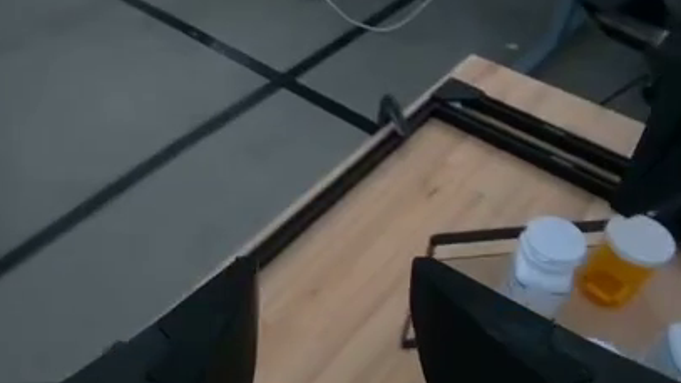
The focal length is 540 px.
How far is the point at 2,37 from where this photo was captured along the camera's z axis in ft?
8.08

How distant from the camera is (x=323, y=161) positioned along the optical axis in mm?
1989

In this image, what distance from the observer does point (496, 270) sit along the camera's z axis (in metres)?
0.45

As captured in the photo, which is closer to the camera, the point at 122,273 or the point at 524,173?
the point at 524,173

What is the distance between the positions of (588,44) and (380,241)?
7.705 feet

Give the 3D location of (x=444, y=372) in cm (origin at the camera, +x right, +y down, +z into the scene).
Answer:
(1.7, 3.0, 9.2)

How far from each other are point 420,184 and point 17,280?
138.5 centimetres

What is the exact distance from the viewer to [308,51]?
250.3 cm

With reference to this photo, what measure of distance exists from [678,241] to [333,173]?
1.383 ft

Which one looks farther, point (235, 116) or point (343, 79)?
point (343, 79)

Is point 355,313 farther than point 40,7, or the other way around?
point 40,7

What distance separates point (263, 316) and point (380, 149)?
29.6 cm

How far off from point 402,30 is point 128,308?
6.055 feet

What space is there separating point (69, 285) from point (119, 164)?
52.6 cm

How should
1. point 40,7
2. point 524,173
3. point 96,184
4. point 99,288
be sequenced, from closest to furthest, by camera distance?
point 524,173 < point 99,288 < point 96,184 < point 40,7

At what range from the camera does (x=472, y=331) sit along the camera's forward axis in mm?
81

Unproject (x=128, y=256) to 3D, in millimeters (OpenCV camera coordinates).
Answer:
(-665, 204, 1639)

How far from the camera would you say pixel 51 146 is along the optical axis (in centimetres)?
195.9

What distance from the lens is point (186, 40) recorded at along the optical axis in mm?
2511

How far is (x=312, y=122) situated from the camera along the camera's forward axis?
7.016 feet

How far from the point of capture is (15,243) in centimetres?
164.2

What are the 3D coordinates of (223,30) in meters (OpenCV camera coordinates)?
(-0.575, -0.784, 2.600)

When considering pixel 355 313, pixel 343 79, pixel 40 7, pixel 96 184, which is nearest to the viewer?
pixel 355 313
